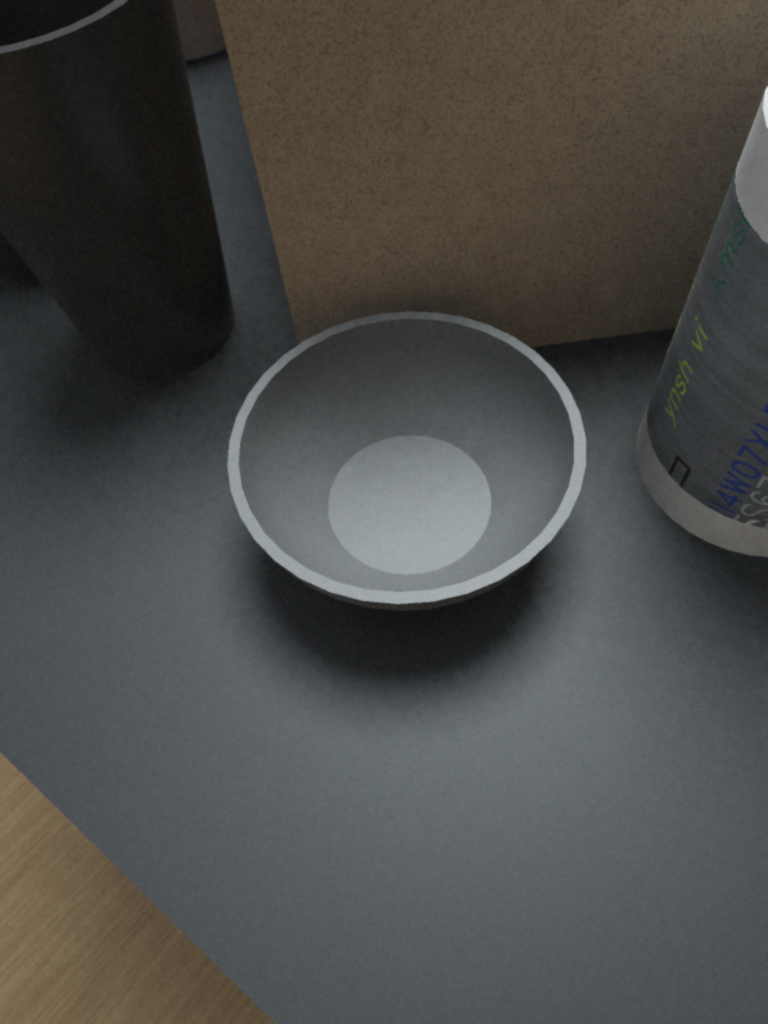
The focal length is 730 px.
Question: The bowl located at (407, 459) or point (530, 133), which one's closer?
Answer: point (530, 133)

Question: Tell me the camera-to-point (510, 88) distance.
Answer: 175 mm

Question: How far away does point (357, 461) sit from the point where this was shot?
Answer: 229 mm

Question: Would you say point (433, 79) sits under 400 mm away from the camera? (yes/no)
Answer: yes

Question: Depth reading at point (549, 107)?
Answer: 180 mm

